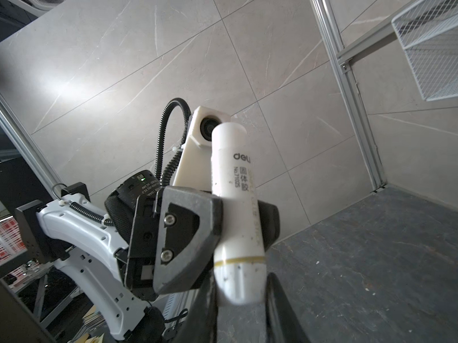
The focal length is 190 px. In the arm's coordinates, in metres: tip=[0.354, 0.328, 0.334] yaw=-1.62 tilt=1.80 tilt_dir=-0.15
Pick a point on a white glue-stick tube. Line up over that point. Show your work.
White glue-stick tube: pixel (236, 193)
Spot straight below the gripper: (240, 281)
Error right in the picture ≈ 0.014 m (as if seen from straight overhead; perspective puts the point's pixel left of the landing spot)
Error up in the picture ≈ 0.010 m
Picture right, in the arm's axes = (cos(yaw), sin(yaw)) = (cos(-1.62), sin(-1.62)) = (-0.049, -0.999)
Picture up, in the arm's axes = (-sin(yaw), cos(yaw)) = (0.999, -0.049)
Move = error right × picture right + error up × picture up = 0.014 × (-0.049, -0.999) + 0.010 × (0.999, -0.049) = (0.009, -0.014) m
Target = tip + move = (0.354, 0.328) + (0.009, -0.014) = (0.363, 0.314) m
Length of the move = √(0.009² + (-0.014)²) = 0.017 m
Lined up before the move (within 0.02 m)? 0.017 < 0.02, so yes
